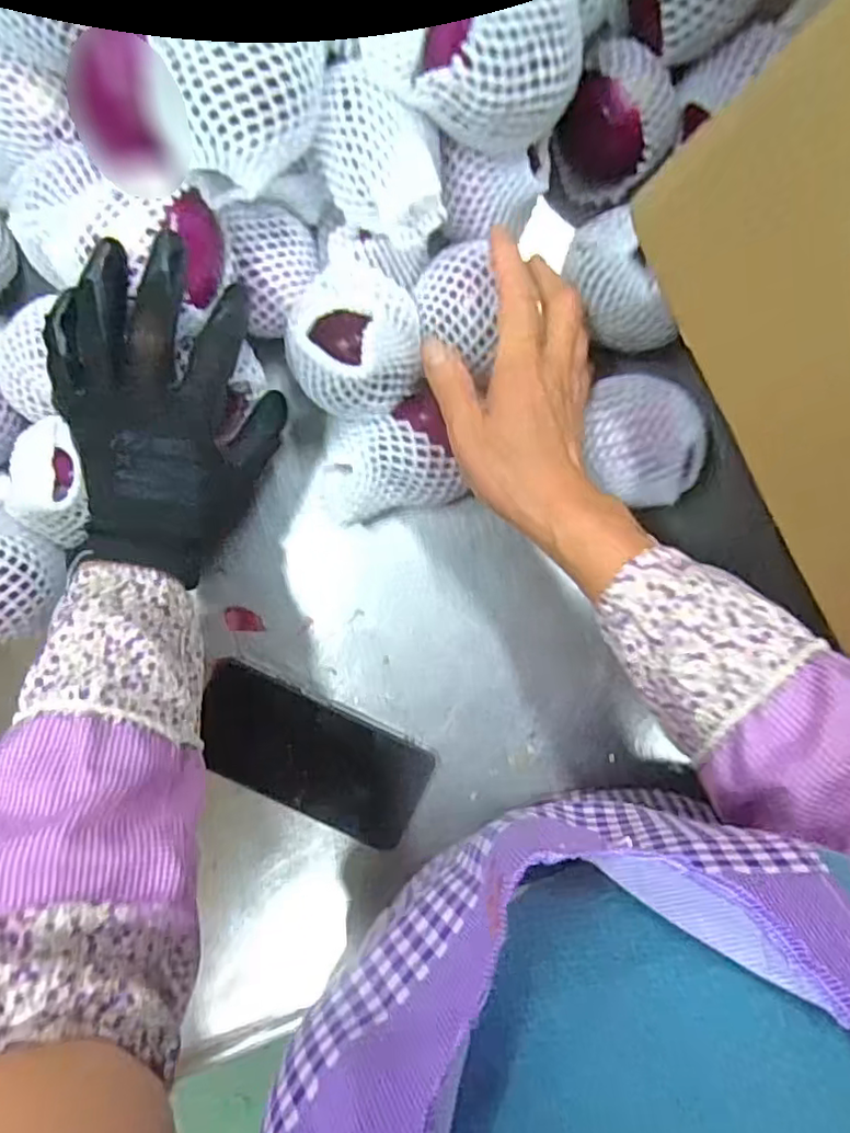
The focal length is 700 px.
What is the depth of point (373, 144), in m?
0.363
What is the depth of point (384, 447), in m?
0.430
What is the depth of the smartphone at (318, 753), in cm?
49.9
